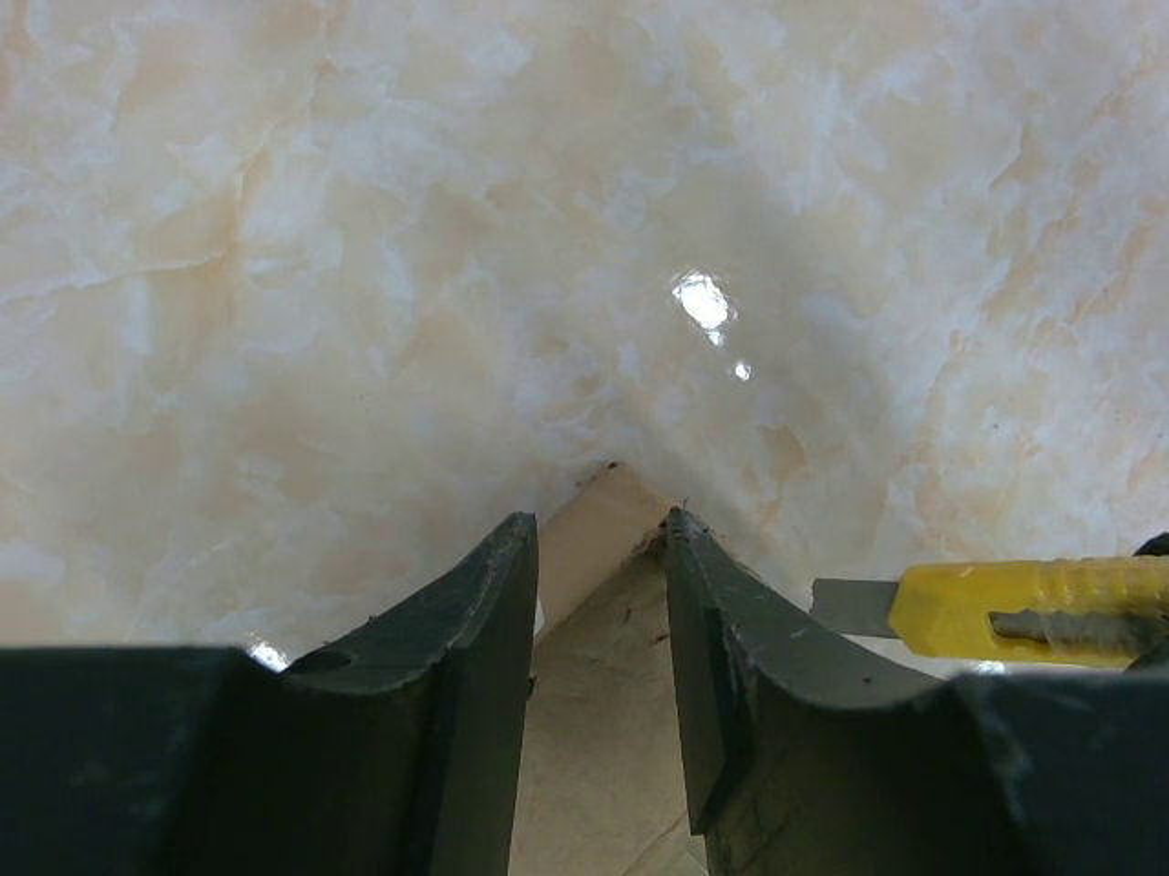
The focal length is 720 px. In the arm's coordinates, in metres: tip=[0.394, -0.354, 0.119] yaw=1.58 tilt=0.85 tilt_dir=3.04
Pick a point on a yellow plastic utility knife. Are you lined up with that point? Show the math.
Yellow plastic utility knife: pixel (1032, 608)
Spot straight below the gripper: (565, 486)
Gap right in the image ≈ 0.069 m
Gap up in the image ≈ -0.009 m
Image right, in the arm's axes = (cos(yaw), sin(yaw)) = (cos(1.58), sin(1.58)) = (-0.009, 1.000)
Image up, in the arm's axes = (-sin(yaw), cos(yaw)) = (-1.000, -0.009)
Move = gap right × image right + gap up × image up = 0.069 × (-0.009, 1.000) + (-0.009) × (-1.000, -0.009) = (0.008, 0.069) m
Target = tip + move = (0.394, -0.354) + (0.008, 0.069) = (0.402, -0.285) m
Distance to move = √(0.008² + 0.069²) = 0.069 m
Lined up (within 0.02 m)? 0.069 ≥ 0.02, so no
